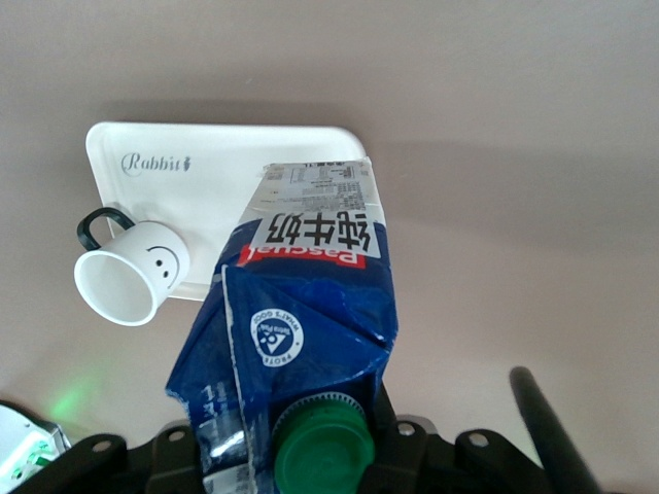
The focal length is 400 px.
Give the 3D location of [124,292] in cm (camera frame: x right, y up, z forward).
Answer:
(-23.7, -5.0, 45.3)

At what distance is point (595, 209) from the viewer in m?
0.373

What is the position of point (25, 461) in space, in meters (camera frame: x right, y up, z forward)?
(-0.601, -0.418, 0.777)

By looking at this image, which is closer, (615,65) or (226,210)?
(615,65)

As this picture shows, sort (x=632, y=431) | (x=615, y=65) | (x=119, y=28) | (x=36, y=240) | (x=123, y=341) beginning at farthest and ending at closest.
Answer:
1. (x=123, y=341)
2. (x=36, y=240)
3. (x=632, y=431)
4. (x=119, y=28)
5. (x=615, y=65)

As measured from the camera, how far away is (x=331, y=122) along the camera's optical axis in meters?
0.385

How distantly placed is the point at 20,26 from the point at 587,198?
58.5 centimetres

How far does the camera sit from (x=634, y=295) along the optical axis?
0.405 meters

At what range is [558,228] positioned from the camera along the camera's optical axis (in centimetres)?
38.9

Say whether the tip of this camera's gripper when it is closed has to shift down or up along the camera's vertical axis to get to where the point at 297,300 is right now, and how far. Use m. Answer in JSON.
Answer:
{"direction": "up", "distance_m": 0.043}

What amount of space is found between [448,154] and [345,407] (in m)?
0.311

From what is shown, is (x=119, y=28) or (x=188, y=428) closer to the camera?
(x=188, y=428)

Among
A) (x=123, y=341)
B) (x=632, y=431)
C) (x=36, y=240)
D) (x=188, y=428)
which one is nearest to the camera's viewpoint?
(x=188, y=428)

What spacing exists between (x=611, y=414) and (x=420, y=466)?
0.523m

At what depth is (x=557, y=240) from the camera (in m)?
0.394

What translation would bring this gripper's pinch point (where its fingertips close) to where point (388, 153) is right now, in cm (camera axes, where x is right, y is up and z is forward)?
(6.6, 15.2, 22.4)

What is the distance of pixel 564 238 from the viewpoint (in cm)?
39.2

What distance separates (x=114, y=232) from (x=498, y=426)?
561 mm

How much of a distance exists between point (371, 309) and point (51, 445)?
0.912 m

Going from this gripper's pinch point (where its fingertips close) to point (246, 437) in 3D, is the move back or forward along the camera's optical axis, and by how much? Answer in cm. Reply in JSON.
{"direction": "back", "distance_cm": 4.6}

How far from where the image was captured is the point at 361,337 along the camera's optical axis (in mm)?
127

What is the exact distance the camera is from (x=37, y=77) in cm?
42.6

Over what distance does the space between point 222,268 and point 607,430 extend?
0.570 metres

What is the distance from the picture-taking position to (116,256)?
401 mm

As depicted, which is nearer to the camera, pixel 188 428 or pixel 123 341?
pixel 188 428

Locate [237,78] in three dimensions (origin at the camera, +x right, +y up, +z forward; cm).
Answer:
(-9.1, 16.4, 38.4)

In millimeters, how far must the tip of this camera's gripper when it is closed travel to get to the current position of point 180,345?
473
